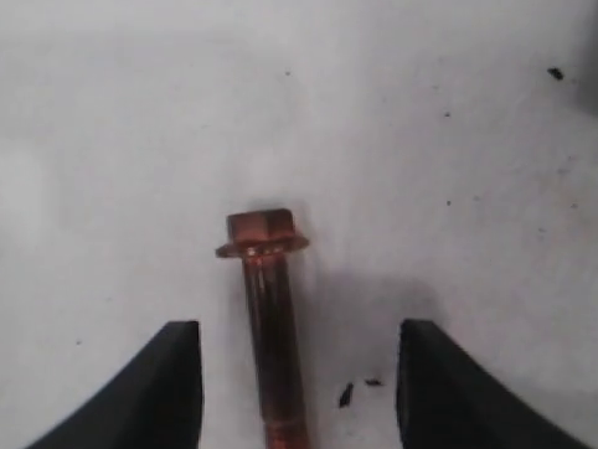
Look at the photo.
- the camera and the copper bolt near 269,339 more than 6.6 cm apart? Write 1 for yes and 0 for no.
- 1
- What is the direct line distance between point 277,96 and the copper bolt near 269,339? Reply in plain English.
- I get 5.4 cm.
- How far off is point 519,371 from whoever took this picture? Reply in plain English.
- About 12.8 cm from the camera.
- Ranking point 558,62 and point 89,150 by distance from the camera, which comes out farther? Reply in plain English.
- Point 89,150 is further.
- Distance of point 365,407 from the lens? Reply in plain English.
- It's roughly 13.5 cm from the lens.
